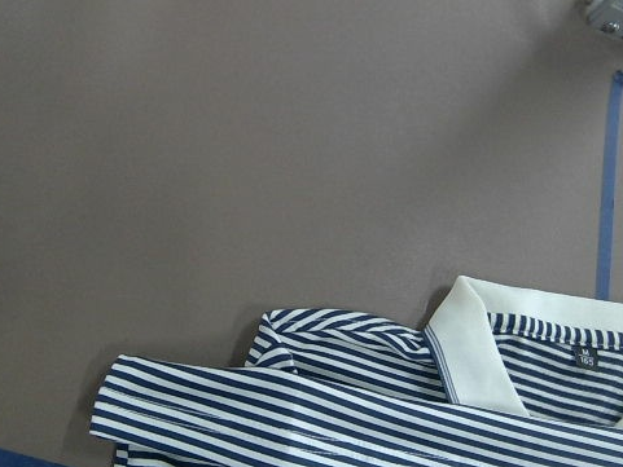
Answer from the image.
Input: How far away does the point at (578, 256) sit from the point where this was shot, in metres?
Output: 0.385 m
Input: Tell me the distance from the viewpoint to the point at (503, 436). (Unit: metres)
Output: 0.310 m
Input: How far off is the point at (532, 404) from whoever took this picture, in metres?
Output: 0.338 m
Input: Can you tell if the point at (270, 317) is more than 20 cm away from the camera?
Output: Yes
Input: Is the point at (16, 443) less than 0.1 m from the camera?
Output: No
